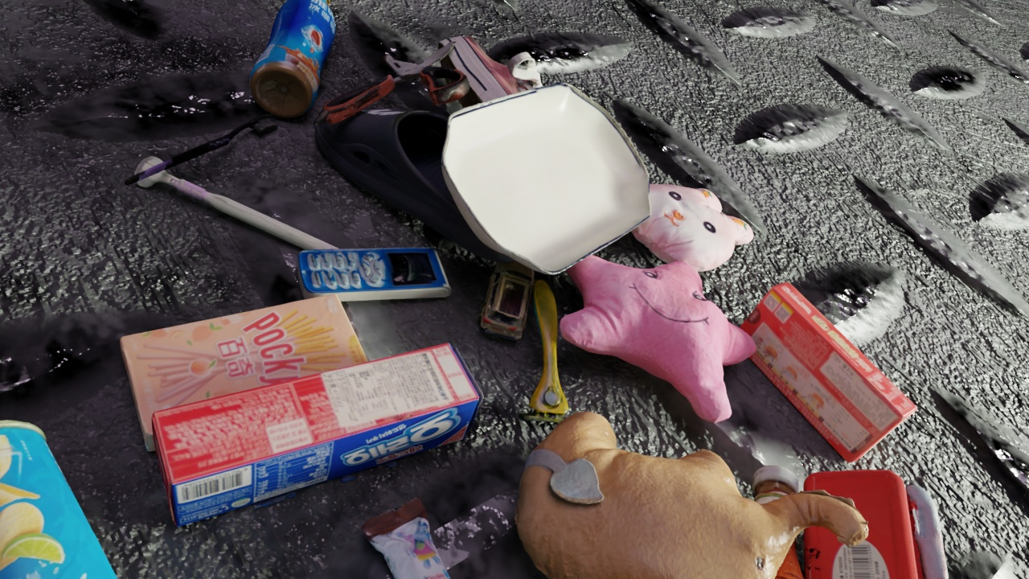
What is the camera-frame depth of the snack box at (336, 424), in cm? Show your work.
Edge pixels: (161, 470), (470, 374)
Physical size across the line of sight ≈ 21.9 cm
Apparent size = √((470 - 161)² + (470 - 374)²) = 324 px
Focal length ≈ 740 px
Depth = focal length · physical size / apparent size = 740 · 21.9 / 324 = 50.0 cm
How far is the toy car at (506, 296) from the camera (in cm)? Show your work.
Edge pixels: (517, 262), (499, 336)
Physical size across the line of sight ≈ 6.7 cm
Apparent size = √((517 - 499)² + (336 - 262)²) = 76 px
Depth = focal length · physical size / apparent size = 740 · 6.7 / 76 = 65.2 cm
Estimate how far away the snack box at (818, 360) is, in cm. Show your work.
Edge pixels: (755, 307), (884, 437)
Physical size across the line of sight ≈ 16.2 cm
Apparent size = √((884 - 755)² + (437 - 307)²) = 183 px
Depth = focal length · physical size / apparent size = 740 · 16.2 / 183 = 65.5 cm
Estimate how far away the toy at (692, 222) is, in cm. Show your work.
Edge pixels: (649, 195), (754, 236)
Physical size across the line of sight ≈ 12.0 cm
Apparent size = √((754 - 649)² + (236 - 195)²) = 113 px
Depth = focal length · physical size / apparent size = 740 · 12.0 / 113 = 78.6 cm
